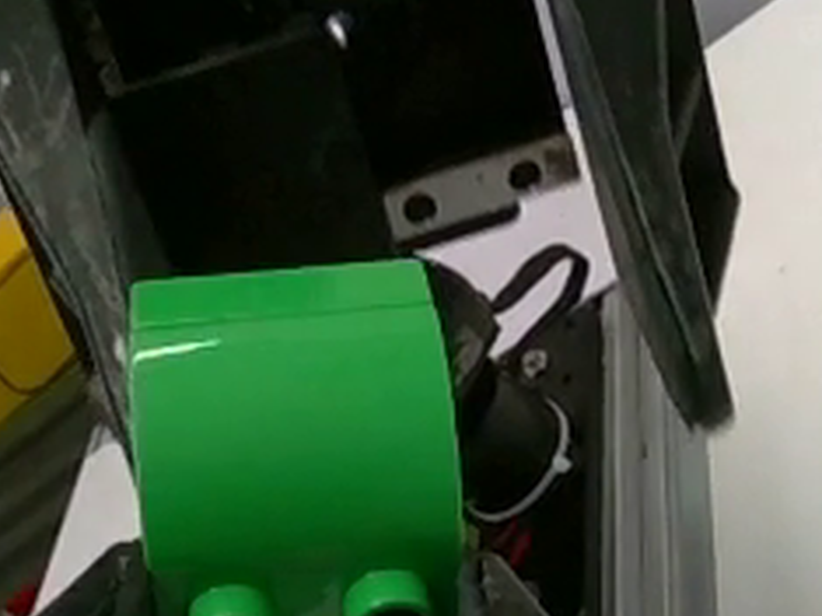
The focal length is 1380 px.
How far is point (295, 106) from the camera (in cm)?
23.2
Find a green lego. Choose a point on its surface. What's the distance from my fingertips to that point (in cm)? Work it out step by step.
Where the fingertips would meet: at (313, 575), depth ≈ 14.9 cm
Green lego: at (292, 481), depth ≈ 13.5 cm
Forward = object depth − fingertip depth = 13.5 − 14.9 = -1.4 cm
Right of the fingertips ≈ -0.2 cm
Down from the fingertips ≈ -1.1 cm
Straight-line distance = √(forward² + right² + down²) = √((-1.4)² + (-0.2)² + (-1.1)²) = 1.8 cm
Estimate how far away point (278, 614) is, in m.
0.14
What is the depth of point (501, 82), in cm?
24.6
